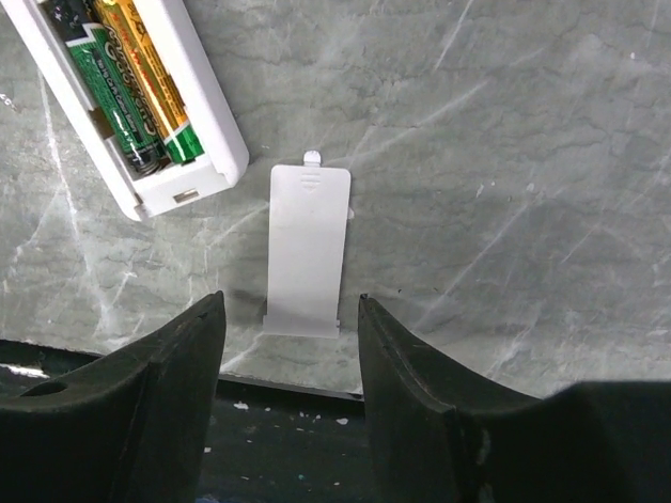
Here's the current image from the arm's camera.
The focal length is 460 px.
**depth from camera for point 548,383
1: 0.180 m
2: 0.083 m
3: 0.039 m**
1

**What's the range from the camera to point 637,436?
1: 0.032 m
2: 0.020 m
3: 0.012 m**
1

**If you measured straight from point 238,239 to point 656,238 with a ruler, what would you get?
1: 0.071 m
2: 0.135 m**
2

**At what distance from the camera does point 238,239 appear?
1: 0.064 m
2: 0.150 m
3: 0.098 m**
2

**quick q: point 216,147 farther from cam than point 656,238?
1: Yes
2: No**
2

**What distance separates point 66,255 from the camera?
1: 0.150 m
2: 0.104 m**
1

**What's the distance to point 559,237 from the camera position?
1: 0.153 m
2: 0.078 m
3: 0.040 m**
1

